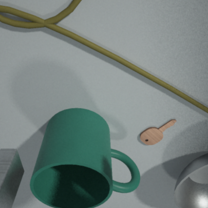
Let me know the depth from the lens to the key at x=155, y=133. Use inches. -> The camera is 10.0 inches from the key at x=155, y=133.
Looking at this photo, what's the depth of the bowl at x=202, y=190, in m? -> That's 0.308 metres.
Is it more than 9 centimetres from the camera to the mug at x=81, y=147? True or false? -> True.
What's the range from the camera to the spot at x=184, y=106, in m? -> 0.234 metres from the camera.
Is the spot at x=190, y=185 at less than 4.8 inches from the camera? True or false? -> False.
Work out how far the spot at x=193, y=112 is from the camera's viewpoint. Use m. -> Around 0.240 metres.
